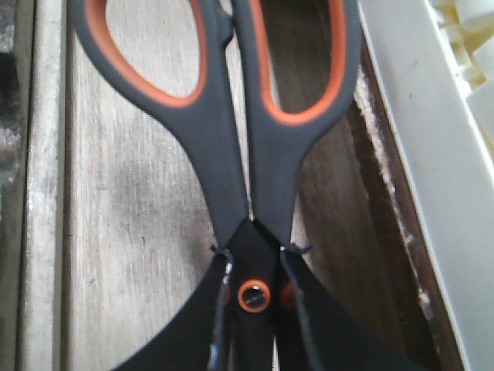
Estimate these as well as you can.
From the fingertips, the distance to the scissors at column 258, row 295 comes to 0.4 inches.
